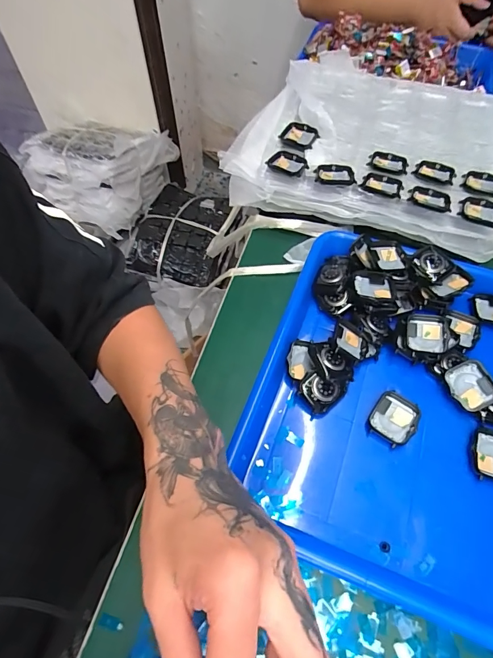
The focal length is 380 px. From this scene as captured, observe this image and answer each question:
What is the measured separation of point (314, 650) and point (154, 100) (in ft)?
4.487

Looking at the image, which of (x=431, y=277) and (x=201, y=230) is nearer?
(x=431, y=277)

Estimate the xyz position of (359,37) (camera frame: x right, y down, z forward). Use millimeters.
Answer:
(190, -488, 630)

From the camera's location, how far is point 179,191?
1.289 m

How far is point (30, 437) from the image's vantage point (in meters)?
0.278

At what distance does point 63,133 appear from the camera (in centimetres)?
109.8

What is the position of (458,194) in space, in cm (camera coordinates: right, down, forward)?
(24.4, -15.5, 43.5)

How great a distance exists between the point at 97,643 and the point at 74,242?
0.984 ft

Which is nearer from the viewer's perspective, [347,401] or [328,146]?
[347,401]

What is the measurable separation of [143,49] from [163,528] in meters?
1.293

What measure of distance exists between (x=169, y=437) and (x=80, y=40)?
1.322m

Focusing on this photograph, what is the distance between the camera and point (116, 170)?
106.6 centimetres

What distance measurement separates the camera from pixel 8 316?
24.3 centimetres

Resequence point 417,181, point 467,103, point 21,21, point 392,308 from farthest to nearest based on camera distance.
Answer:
point 21,21 > point 467,103 > point 417,181 > point 392,308

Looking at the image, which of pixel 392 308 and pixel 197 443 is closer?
pixel 197 443

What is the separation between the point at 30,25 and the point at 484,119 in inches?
49.46

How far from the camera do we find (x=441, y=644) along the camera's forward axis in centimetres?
26.7

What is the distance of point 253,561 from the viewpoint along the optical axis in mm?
163

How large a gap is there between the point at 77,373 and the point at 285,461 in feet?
0.631

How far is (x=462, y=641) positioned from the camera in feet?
0.874

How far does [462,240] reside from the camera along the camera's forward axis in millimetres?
427

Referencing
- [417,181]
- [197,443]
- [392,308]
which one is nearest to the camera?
[197,443]

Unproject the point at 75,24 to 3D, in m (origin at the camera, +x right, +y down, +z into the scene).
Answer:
(-0.486, -0.864, 1.068)
